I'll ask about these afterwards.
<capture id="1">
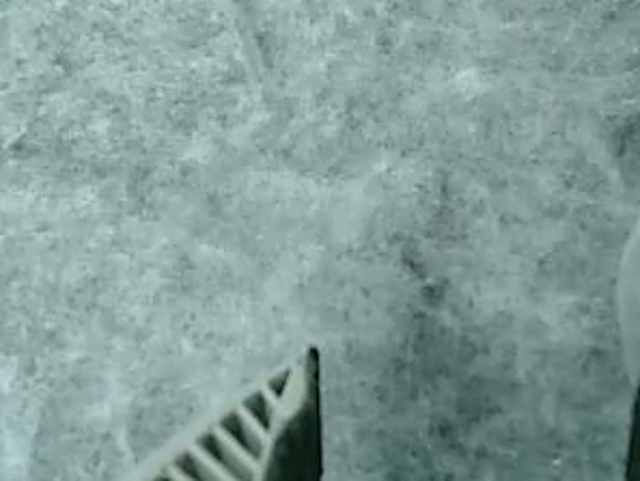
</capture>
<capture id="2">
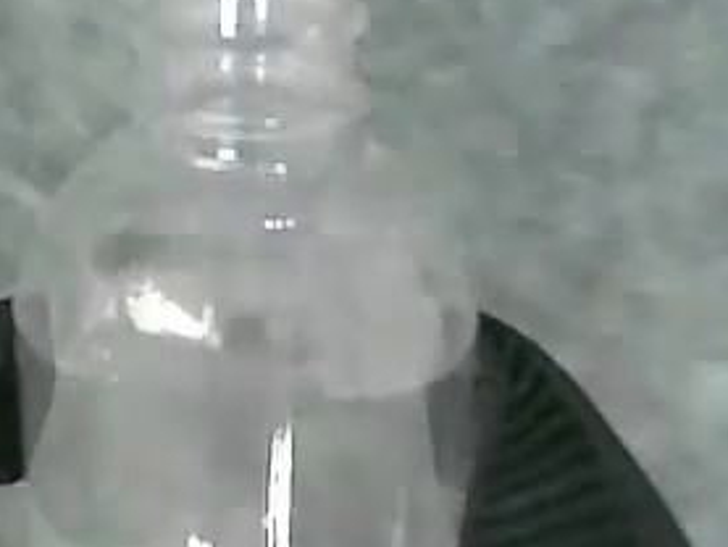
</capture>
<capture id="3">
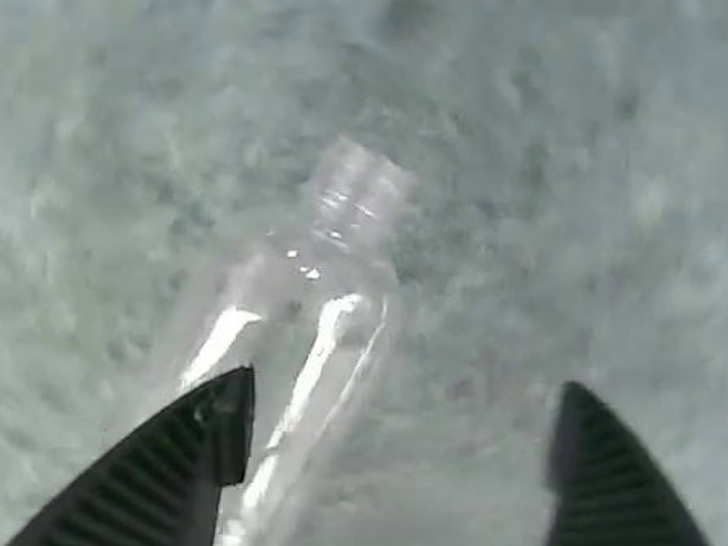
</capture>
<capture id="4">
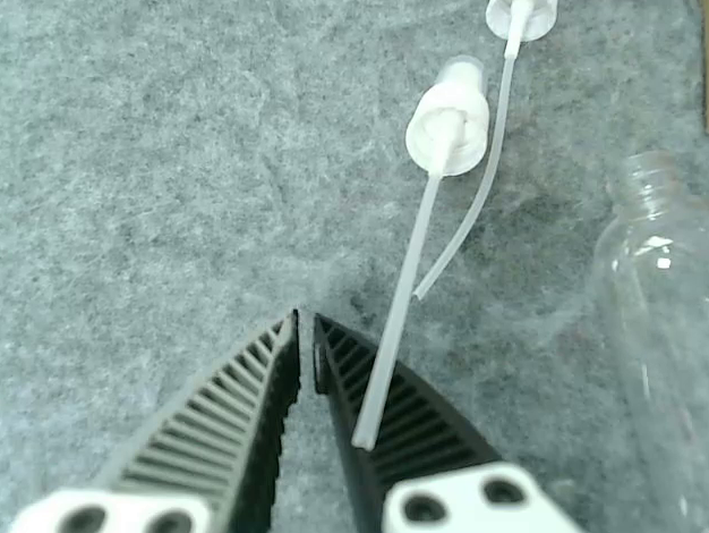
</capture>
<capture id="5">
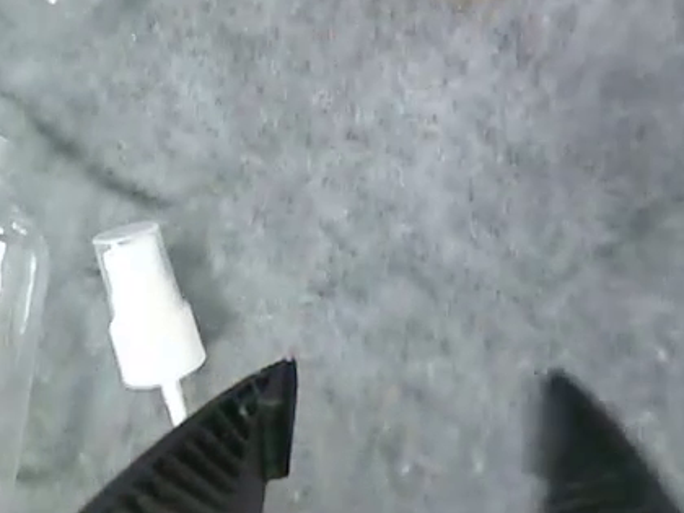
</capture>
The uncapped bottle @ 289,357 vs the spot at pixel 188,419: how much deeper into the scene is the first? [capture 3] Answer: My estimate is 51 mm.
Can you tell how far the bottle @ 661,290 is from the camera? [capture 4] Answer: It's about 144 mm away.
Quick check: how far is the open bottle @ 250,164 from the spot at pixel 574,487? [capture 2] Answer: That's roughly 46 mm.
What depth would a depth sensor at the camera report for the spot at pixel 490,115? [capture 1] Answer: I'd estimate 171 mm.
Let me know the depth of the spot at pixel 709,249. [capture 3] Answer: Its depth is about 162 mm.
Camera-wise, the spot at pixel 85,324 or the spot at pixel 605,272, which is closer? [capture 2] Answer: The spot at pixel 85,324 is closer.
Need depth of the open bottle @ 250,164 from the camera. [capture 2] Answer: It's about 126 mm away.
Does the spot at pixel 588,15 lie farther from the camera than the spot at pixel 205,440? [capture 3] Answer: Yes.
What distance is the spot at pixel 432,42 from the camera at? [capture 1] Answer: The spot at pixel 432,42 sits about 175 mm away.
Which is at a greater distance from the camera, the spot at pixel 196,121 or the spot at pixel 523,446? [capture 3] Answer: I think the spot at pixel 523,446.
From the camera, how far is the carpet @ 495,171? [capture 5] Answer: It's roughly 210 mm from the lens.
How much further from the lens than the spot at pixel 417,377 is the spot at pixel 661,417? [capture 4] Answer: That's about 31 mm.
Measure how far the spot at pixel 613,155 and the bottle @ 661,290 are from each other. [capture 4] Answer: About 44 mm, straight-line.
